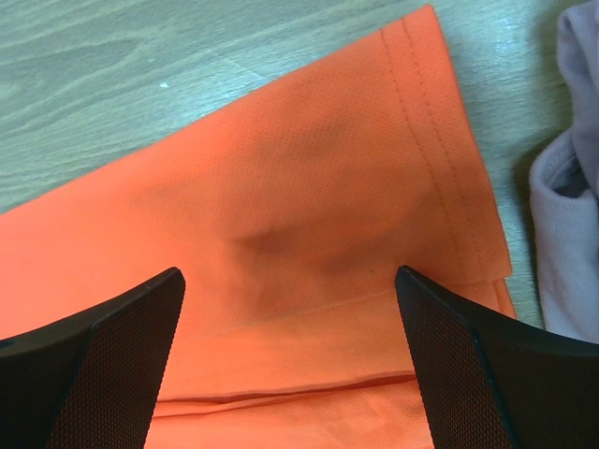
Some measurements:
[INFO] remaining stroke from fingertips to the orange cloth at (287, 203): 23 mm
